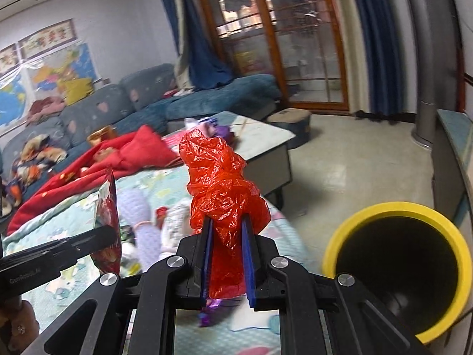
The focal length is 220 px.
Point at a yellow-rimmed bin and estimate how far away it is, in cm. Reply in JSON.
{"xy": [405, 251], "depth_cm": 31.2}
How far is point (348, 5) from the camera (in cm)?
121.6
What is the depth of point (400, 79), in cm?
130.6
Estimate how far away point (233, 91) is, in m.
1.888
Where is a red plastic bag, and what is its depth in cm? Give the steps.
Position in the image: (221, 193)
Edge pixels: (190, 219), (263, 199)
Apparent span = √((263 − 190)² + (219 − 199)²) = 76 px
Physical span ≈ 4.6 cm
Distance from the camera = focal length × physical span ÷ apparent span = 220 × 4.6 ÷ 76 = 13.3 cm
